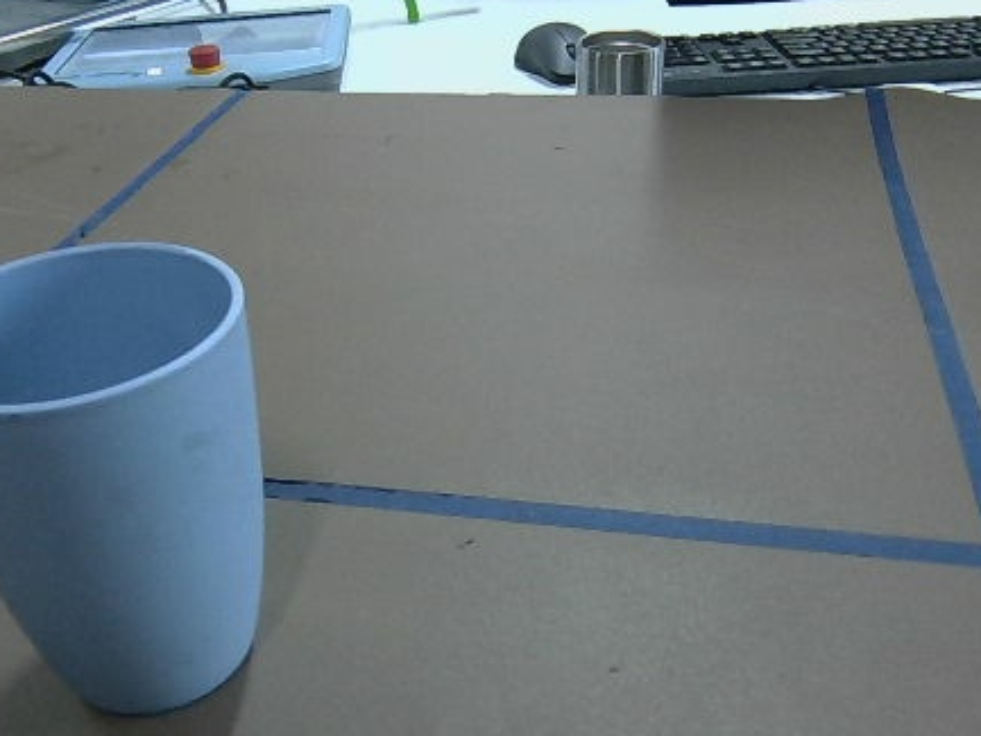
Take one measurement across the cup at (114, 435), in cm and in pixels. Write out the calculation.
Real span ≈ 12.1 cm
Opposite edges: (30, 257), (229, 676)
Apparent span = sqrt((229 - 30)^2 + (676 - 257)^2) = 464 px
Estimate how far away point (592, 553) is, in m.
0.320
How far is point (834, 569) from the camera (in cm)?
30.9
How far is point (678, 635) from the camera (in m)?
0.292
